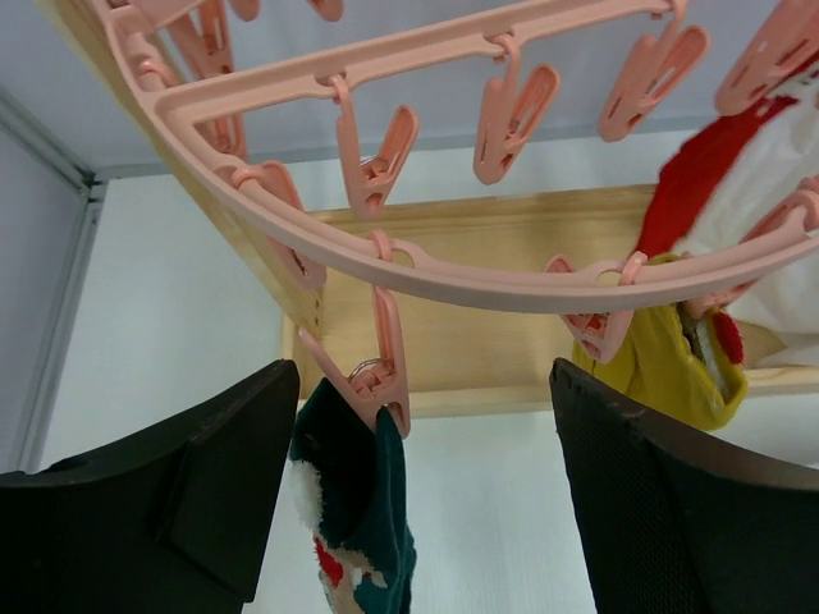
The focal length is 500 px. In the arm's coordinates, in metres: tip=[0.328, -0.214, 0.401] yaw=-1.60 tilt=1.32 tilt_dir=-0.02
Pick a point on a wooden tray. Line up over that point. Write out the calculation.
Wooden tray: at (476, 361)
Spot straight below the gripper: (447, 493)
Offset right in the image: about 0.035 m
Offset up in the image: about 0.134 m
Image right, in the arm's axes = (cos(yaw), sin(yaw)) = (cos(-1.60), sin(-1.60)) = (-0.029, -1.000)
Image up, in the arm's axes = (-sin(yaw), cos(yaw)) = (1.000, -0.029)
Move = offset right * image right + offset up * image up = 0.035 * (-0.029, -1.000) + 0.134 * (1.000, -0.029) = (0.133, -0.039) m
Target = tip + move = (0.328, -0.214) + (0.133, -0.039) = (0.461, -0.253) m
Distance to move = sqrt(0.133^2 + (-0.039)^2) = 0.139 m
Lined up before the move (within 0.02 m)? 0.139 >= 0.02, so no
